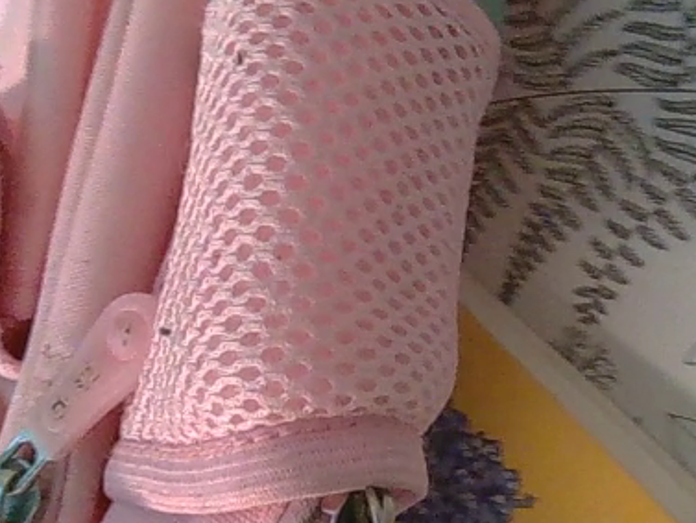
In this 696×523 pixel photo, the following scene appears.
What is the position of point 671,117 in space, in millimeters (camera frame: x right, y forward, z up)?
(64, 140, 28)

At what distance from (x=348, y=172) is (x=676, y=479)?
9.2cm

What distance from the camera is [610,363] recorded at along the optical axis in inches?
5.91

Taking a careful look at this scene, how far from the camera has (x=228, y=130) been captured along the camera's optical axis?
10.0 cm

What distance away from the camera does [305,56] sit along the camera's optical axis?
9.8cm

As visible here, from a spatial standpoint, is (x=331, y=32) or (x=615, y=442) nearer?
(x=331, y=32)

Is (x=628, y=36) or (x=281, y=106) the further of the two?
(x=628, y=36)

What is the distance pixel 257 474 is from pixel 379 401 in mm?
17

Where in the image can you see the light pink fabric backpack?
(76, 248)

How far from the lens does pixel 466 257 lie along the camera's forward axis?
18.0 cm

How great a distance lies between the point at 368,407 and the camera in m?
0.087

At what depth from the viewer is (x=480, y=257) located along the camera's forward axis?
0.176m

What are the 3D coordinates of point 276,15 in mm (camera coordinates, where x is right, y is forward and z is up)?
(-9, 99, 32)

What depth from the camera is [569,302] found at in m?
0.158

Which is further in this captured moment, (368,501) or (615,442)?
(615,442)

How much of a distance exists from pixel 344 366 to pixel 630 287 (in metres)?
0.083

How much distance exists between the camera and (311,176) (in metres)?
0.095

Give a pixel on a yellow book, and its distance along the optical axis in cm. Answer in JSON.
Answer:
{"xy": [582, 479], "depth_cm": 13.7}

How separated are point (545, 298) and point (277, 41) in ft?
0.301
